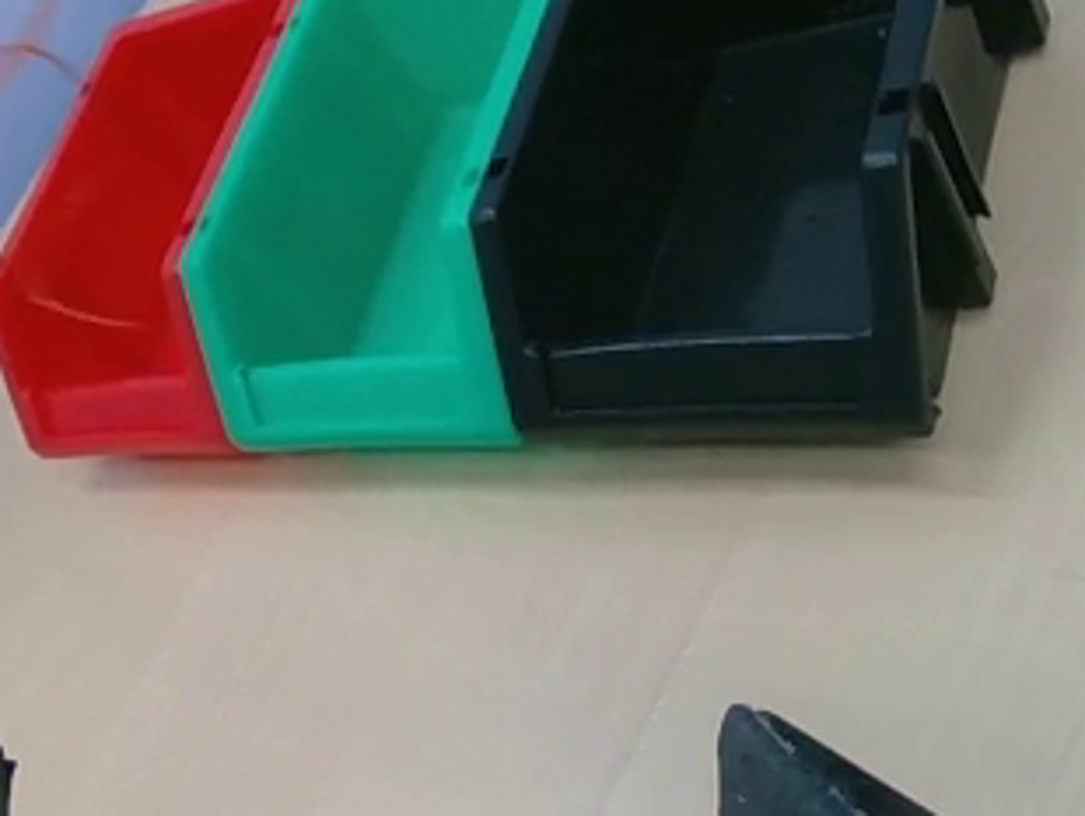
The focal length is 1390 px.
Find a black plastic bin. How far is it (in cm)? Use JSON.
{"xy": [729, 246], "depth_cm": 41.9}
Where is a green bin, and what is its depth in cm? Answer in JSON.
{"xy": [334, 264], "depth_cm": 49.4}
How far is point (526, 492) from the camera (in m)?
0.427
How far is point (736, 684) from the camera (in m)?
0.353
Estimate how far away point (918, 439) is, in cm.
35.5
